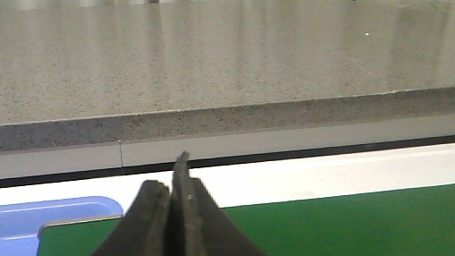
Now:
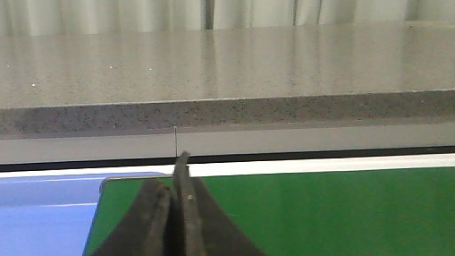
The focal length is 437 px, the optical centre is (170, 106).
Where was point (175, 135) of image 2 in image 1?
[119, 146]
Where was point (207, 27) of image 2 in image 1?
[152, 0]
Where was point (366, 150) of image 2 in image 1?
[308, 151]
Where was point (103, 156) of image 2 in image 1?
[44, 172]
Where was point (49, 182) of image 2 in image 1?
out of view
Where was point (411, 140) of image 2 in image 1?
[351, 140]
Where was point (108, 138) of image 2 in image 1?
[48, 154]
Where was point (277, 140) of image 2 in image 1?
[223, 146]
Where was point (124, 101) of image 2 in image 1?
[63, 117]
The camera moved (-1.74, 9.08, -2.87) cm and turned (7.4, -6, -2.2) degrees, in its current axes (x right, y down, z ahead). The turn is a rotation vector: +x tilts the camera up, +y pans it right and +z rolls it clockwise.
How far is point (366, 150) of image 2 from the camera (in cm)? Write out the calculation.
Match in image 1: (308, 151)
Lens distortion: small
With the camera's turn undone = (308, 151) rotated by (-7.4, 6, 2.2) degrees = (361, 219)
Shift in y = 219 - 150 = 69 px
Pixels from centre = 219 - 106 = 113 px
Depth = (focal length * move down - pixels from centre * move ahead) / shift = (437 * 9.08 - 113 * (-2.87)) / 69 = (3967.96 - (-324.31)) / 69 = 4292.27 / 69 = 62.2 cm
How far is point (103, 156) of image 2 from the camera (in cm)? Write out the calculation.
Match in image 1: (44, 172)
Lens distortion: small
With the camera's turn undone = (44, 172) rotated by (-7.4, 6, 2.2) degrees = (86, 225)
Shift in y = 225 - 156 = 69 px
Pixels from centre = 225 - 106 = 119 px
Depth = (focal length * move down - pixels from centre * move ahead) / shift = (437 * 9.08 - 119 * (-2.87)) / 69 = (3967.96 - (-341.53)) / 69 = 4309.49 / 69 = 62.5 cm
